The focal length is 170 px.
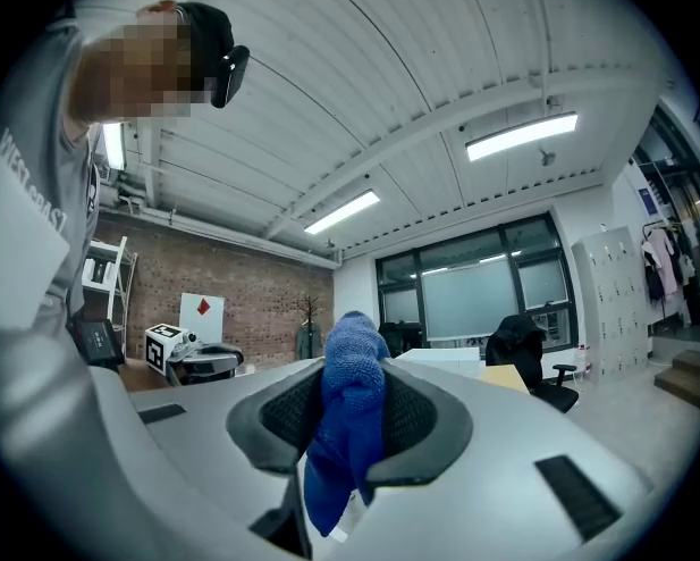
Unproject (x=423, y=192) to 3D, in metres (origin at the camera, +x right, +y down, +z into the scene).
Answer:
(1.082, -1.288, 2.238)

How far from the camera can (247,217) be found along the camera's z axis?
8.578ft

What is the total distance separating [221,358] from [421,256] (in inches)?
148.83

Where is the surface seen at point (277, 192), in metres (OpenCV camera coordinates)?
(-1.011, -1.219, 2.128)

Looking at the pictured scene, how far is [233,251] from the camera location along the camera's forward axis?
2.68 meters

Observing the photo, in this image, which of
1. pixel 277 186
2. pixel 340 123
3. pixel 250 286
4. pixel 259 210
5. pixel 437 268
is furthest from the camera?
pixel 437 268

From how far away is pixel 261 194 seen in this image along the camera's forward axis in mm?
2127

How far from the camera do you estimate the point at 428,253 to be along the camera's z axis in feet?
11.25

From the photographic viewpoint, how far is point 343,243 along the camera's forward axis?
390.4 centimetres

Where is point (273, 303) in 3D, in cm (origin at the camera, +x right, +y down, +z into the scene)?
(-145.9, 45.1, 314.0)

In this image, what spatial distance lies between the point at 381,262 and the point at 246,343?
329.8cm

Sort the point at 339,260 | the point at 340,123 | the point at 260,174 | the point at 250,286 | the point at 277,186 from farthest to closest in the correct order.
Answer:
the point at 339,260
the point at 250,286
the point at 277,186
the point at 260,174
the point at 340,123

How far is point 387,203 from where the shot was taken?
2.52 m

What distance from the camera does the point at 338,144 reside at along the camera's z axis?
58.92 inches

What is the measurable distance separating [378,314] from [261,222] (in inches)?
117.80

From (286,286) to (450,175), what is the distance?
3415 millimetres

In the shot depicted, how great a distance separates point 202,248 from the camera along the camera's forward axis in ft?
7.49

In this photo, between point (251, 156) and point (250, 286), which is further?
point (250, 286)

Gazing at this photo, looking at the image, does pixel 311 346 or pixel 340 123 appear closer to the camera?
pixel 340 123

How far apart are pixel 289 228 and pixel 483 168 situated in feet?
10.67

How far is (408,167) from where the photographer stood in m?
1.80

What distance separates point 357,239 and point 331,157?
7.064ft

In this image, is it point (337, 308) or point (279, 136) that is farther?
point (337, 308)
